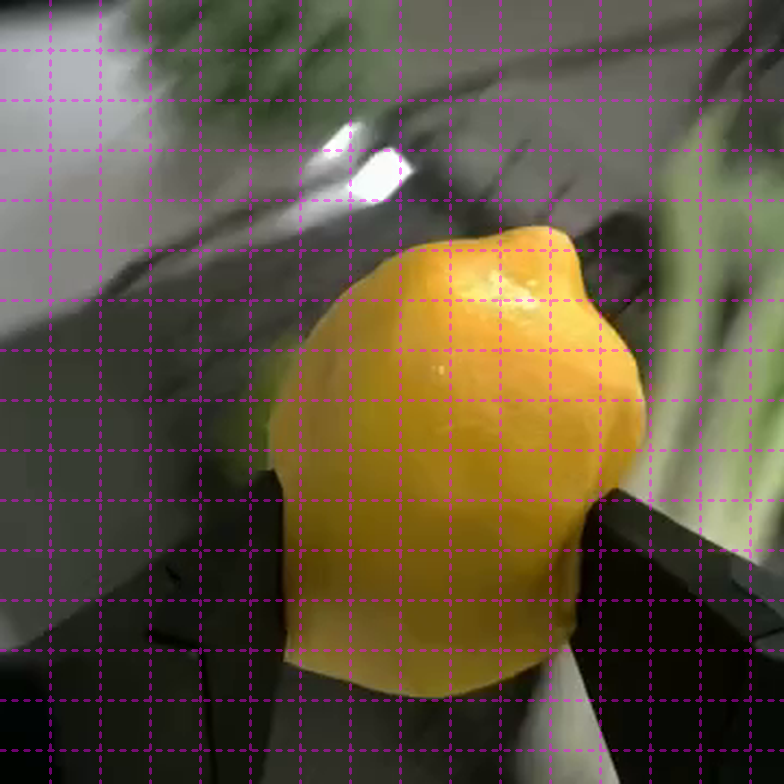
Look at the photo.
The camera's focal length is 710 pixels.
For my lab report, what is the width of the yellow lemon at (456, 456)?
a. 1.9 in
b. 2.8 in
a.
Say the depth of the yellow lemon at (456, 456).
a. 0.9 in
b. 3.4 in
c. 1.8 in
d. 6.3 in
b.
